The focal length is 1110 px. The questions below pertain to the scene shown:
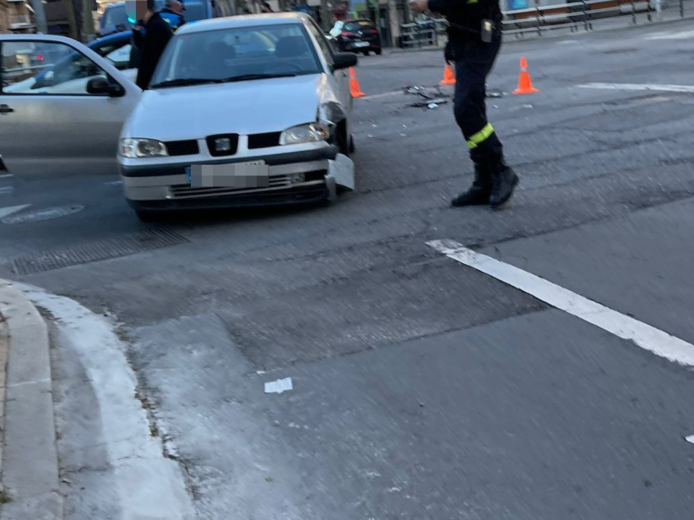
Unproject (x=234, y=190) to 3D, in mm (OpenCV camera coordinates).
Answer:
(-824, -512, 8248)

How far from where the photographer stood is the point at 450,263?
252 inches

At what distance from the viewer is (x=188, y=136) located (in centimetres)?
823

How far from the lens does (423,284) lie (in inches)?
239

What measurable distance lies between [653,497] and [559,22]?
37.3 m

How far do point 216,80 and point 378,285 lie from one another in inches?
155

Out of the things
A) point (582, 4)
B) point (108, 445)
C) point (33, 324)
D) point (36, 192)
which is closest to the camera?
point (108, 445)

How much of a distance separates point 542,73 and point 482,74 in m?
12.4

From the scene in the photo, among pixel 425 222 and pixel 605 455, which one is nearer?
pixel 605 455

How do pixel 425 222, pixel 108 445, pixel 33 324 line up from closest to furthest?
pixel 108 445, pixel 33 324, pixel 425 222

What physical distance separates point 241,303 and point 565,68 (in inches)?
591

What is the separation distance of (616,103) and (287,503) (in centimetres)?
1033

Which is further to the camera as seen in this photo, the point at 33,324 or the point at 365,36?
the point at 365,36

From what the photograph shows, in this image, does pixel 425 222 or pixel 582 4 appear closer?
pixel 425 222

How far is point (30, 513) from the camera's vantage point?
3.45 m

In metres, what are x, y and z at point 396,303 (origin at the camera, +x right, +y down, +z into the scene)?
(0.26, 0.23, 5.77)

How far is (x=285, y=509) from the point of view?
11.8 ft

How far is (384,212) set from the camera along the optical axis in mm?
8208

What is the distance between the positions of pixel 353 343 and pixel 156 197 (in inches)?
141

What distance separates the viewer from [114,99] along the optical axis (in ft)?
35.5

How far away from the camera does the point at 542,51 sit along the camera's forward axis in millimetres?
26861

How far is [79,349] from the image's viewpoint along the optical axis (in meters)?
5.49

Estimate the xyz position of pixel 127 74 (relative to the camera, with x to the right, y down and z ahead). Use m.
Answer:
(-2.29, -1.94, 11.83)
